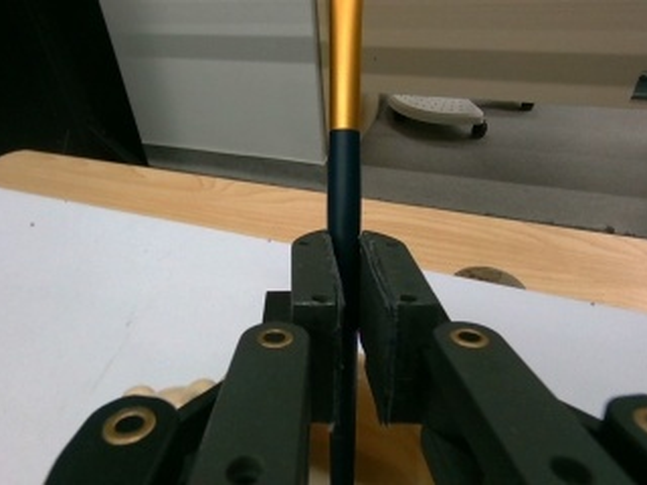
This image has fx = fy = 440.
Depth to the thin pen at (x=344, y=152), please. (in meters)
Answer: 0.09
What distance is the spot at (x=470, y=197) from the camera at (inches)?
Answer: 56
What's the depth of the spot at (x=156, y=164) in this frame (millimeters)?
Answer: 1637
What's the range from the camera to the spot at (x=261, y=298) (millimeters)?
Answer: 267
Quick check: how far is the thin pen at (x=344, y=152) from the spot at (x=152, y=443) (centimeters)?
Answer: 6
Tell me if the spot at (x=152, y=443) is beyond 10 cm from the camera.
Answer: no
